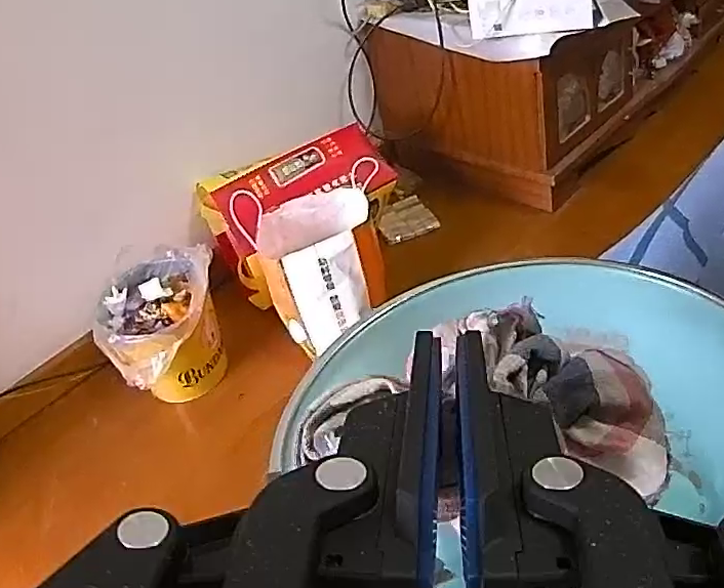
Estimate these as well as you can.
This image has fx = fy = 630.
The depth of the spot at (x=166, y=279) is 1111 mm.
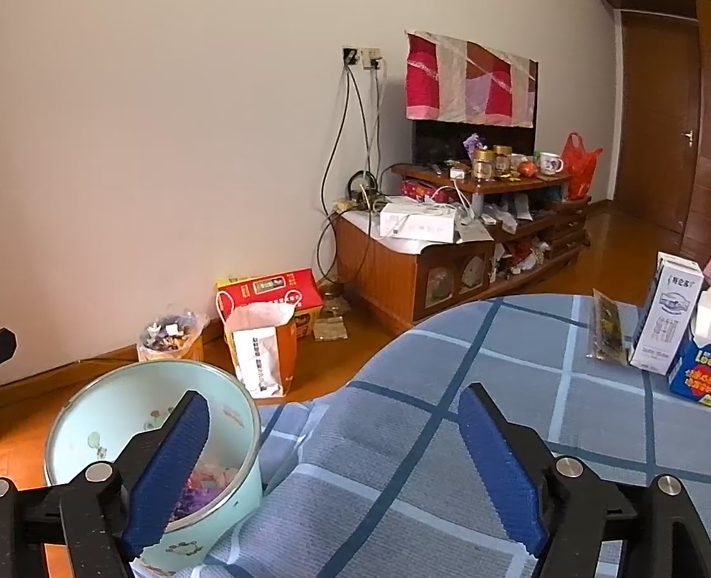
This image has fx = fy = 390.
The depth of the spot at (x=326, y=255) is 1634 mm.
